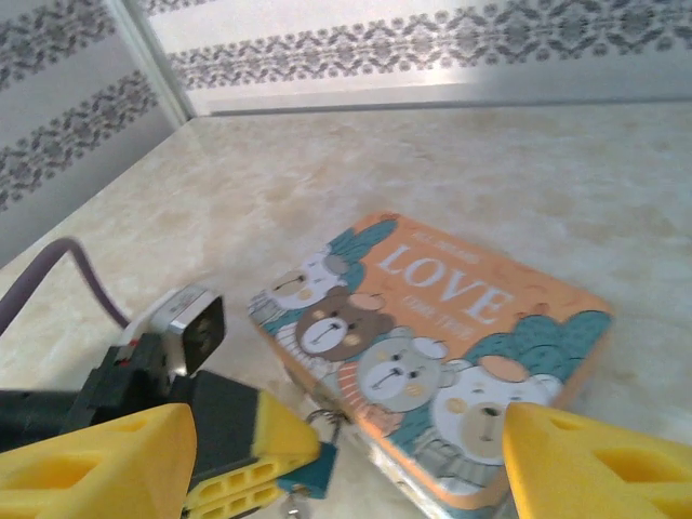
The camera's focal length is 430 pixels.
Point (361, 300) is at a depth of twenty-six centimetres.
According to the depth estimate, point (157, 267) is forty-eight centimetres from the camera.
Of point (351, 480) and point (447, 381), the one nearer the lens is point (447, 381).
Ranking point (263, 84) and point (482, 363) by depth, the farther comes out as point (263, 84).
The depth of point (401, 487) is twenty-three centimetres.
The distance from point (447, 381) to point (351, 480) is ten centimetres.
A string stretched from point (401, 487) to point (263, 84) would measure sixty-eight centimetres.
